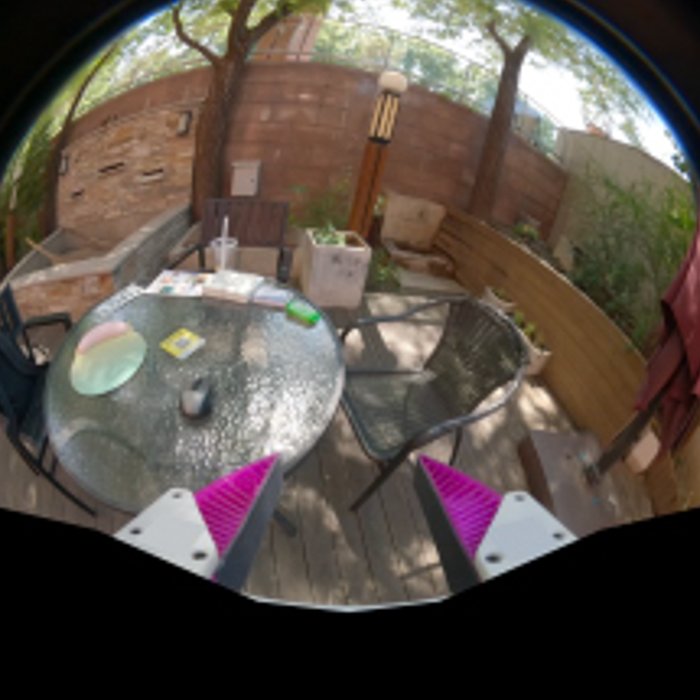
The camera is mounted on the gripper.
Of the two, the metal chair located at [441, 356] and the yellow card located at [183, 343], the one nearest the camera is the yellow card.
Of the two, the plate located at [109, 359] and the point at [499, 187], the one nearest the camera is the plate located at [109, 359].
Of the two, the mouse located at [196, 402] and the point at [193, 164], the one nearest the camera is the mouse located at [196, 402].
